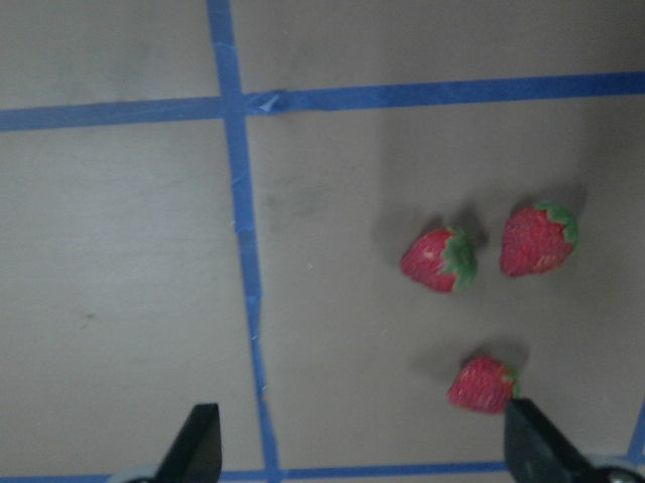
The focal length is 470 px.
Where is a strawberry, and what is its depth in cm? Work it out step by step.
Position in the image: (540, 231)
Edge pixels: (538, 203), (538, 273)
Apparent size = 273 - 203 = 70 px
Real size ~ 3.2 cm
Depth = focal length * real size / apparent size = 470 * 3.2 / 70 = 21.5 cm
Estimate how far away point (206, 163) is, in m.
0.222
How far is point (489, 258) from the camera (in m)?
0.244
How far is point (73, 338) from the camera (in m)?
0.263
